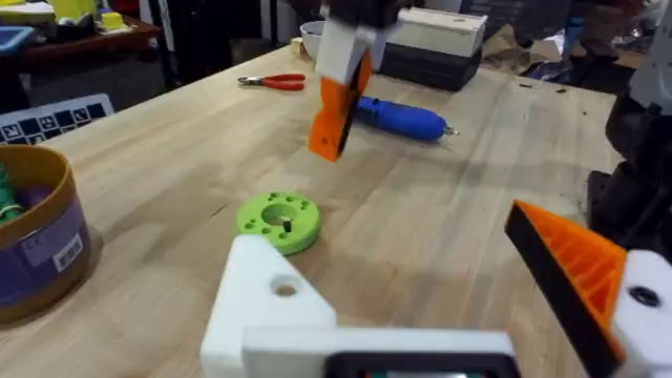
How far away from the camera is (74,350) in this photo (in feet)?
0.984

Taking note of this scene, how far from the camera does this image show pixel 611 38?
1684 millimetres

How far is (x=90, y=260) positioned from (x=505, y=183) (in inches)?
19.69

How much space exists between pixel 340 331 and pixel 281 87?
27.40 inches

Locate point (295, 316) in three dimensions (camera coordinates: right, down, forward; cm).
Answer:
(-1.2, 3.9, 12.1)

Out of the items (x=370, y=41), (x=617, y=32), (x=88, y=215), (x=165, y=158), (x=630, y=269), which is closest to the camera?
(x=630, y=269)

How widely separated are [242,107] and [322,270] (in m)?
0.403

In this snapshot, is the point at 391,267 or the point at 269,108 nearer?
the point at 391,267

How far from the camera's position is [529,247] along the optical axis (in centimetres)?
17.7

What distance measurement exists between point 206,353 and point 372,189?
1.289 feet

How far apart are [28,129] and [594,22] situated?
226.4 centimetres

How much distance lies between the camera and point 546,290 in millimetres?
166

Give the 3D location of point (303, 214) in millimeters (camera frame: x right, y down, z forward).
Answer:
(-31, 23, 414)

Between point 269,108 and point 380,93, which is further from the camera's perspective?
point 380,93

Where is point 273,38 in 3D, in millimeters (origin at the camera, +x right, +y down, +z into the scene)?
(-405, -1053, 2605)

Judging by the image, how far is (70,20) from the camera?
1284 mm

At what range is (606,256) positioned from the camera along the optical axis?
16.5 centimetres

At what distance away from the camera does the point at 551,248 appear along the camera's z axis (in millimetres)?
170

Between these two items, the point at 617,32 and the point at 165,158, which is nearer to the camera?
the point at 165,158

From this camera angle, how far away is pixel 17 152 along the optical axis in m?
0.354

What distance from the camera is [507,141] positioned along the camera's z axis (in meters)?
0.619

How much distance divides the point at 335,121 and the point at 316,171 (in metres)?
0.123

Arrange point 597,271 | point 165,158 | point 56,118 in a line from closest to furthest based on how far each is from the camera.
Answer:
1. point 597,271
2. point 165,158
3. point 56,118
